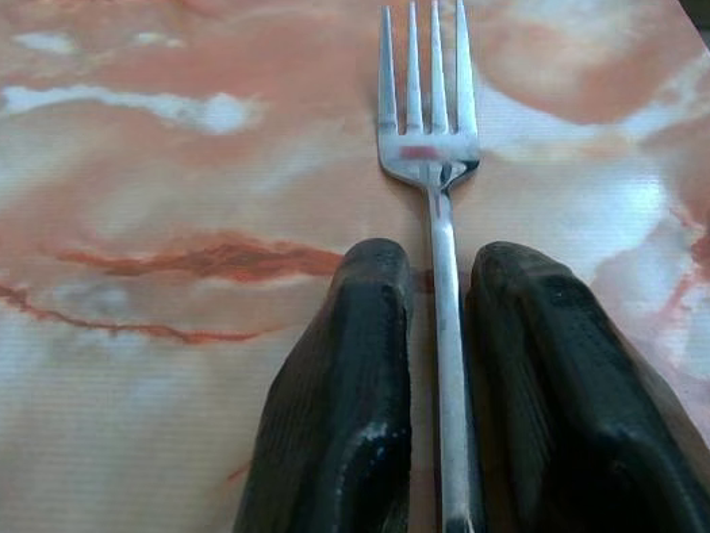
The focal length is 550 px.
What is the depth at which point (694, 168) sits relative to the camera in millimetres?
124

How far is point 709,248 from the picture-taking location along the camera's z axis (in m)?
0.11

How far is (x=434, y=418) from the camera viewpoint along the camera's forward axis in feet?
0.29

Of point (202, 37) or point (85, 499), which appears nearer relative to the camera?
point (85, 499)

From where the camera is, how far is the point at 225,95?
0.15 m

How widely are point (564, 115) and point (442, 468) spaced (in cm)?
9.9

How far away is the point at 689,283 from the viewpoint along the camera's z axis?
0.349 feet

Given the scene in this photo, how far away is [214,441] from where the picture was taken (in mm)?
93

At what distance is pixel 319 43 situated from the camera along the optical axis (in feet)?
0.53

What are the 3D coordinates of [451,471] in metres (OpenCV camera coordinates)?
(0.014, 0.030, 0.079)

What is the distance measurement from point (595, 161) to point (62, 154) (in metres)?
0.13

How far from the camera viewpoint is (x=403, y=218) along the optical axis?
124 millimetres

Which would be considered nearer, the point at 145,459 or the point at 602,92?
the point at 145,459

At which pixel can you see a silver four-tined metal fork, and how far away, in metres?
(430,146), 0.133 metres

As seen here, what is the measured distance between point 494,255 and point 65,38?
0.516 feet

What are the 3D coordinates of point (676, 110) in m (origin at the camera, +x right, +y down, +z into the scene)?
(0.082, -0.040, 0.137)

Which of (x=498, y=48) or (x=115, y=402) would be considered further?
(x=498, y=48)
